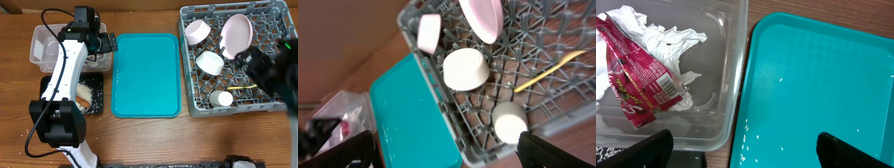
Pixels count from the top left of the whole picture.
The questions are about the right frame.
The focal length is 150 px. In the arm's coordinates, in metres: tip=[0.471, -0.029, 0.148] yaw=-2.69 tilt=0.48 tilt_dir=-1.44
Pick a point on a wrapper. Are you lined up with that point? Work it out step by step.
Wrapper: at (638, 79)
Where the gripper would land: (735, 119)
Gap right in the picture ~ -0.114 m
Gap up in the picture ~ 0.038 m
Picture right, in the arm's axes = (cos(yaw), sin(yaw)) = (cos(-2.69), sin(-2.69)) = (-0.900, -0.436)
Picture up, in the arm's axes = (-sin(yaw), cos(yaw)) = (0.436, -0.900)
Move = gap right * picture right + gap up * picture up = -0.114 * (-0.900, -0.436) + 0.038 * (0.436, -0.900) = (0.119, 0.016) m
Goal = tip + move = (0.471, -0.029) + (0.119, 0.016) = (0.590, -0.013) m
Length of the move = sqrt(0.119**2 + 0.016**2) = 0.120 m
Lined up (within 0.02 m)? 0.120 >= 0.02, so no
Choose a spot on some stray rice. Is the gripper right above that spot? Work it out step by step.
Stray rice: at (757, 137)
Where the gripper would land: (735, 119)
Gap right in the picture ~ 0.048 m
Gap up in the picture ~ -0.054 m
Picture right, in the arm's axes = (cos(yaw), sin(yaw)) = (cos(-2.69), sin(-2.69)) = (-0.900, -0.436)
Picture up, in the arm's axes = (-sin(yaw), cos(yaw)) = (0.436, -0.900)
Move = gap right * picture right + gap up * picture up = 0.048 * (-0.900, -0.436) + (-0.054) * (0.436, -0.900) = (-0.067, 0.028) m
Goal = tip + move = (0.471, -0.029) + (-0.067, 0.028) = (0.404, -0.001) m
Length of the move = sqrt((-0.067)**2 + 0.028**2) = 0.073 m
Lined up (within 0.02 m)? 0.073 >= 0.02, so no
